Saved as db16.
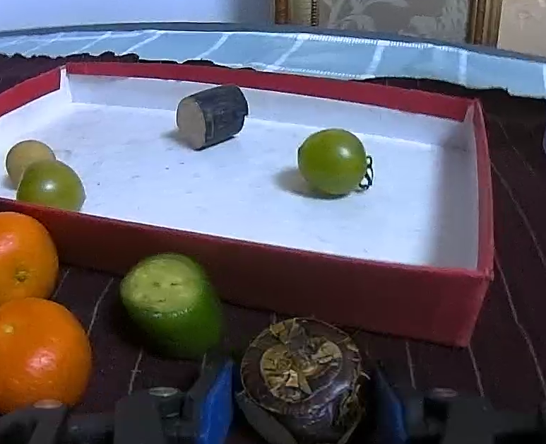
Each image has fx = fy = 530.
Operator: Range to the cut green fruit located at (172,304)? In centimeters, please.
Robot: 17.0
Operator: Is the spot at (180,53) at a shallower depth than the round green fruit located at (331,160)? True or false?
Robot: False
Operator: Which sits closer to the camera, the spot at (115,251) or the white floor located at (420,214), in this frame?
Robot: spot at (115,251)
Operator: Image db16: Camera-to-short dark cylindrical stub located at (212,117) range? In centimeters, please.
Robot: 30.6
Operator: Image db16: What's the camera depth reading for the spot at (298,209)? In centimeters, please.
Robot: 25.8
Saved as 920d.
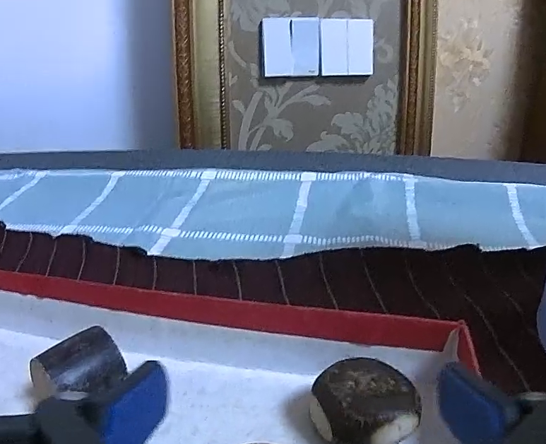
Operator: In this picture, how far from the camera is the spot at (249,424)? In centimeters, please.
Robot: 20.4
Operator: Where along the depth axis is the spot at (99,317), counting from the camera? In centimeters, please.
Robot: 24.5
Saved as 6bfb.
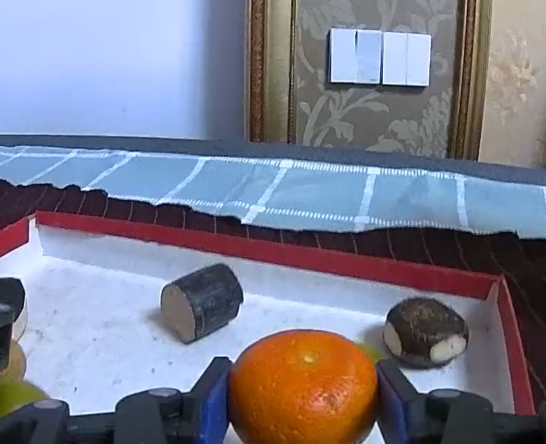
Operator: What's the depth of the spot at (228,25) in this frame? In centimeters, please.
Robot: 88.3
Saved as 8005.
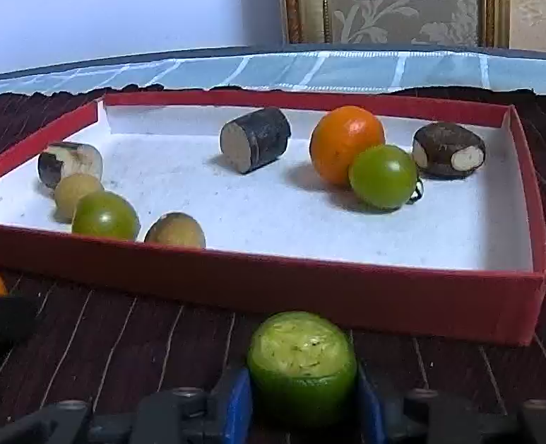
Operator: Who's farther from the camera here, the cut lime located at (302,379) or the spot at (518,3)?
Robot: spot at (518,3)
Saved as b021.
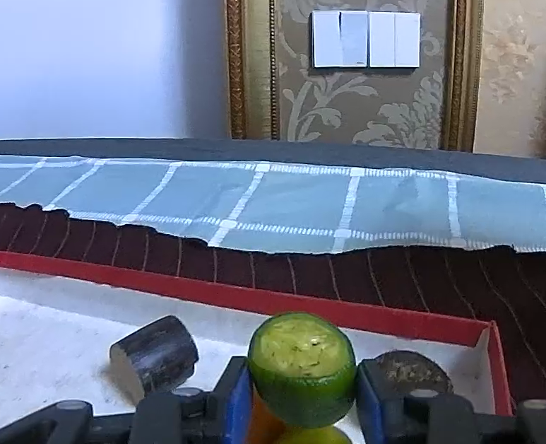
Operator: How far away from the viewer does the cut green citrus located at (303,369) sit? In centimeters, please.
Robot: 13.0
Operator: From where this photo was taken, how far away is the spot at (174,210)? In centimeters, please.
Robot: 45.0
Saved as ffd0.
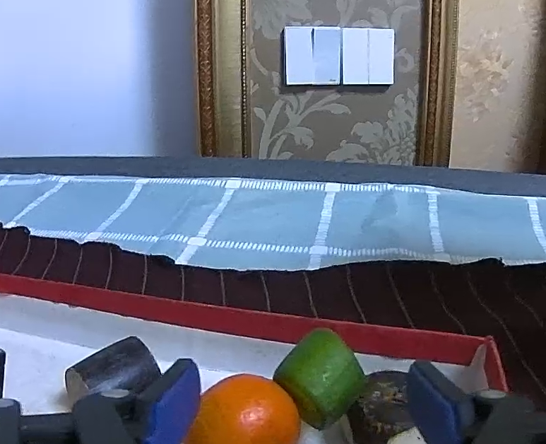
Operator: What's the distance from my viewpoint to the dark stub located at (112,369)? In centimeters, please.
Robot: 20.1
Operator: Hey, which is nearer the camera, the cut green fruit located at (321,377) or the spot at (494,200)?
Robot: cut green fruit located at (321,377)
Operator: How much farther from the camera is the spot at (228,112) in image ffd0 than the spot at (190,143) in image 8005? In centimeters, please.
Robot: 38.7
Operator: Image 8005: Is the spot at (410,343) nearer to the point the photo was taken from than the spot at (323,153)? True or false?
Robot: True
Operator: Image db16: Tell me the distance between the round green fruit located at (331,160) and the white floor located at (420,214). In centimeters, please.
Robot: 5.2
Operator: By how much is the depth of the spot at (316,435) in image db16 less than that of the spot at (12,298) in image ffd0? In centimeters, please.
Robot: 14.1
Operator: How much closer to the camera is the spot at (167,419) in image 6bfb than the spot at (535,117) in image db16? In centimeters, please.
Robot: 28.5
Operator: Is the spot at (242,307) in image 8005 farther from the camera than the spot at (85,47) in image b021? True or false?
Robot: False
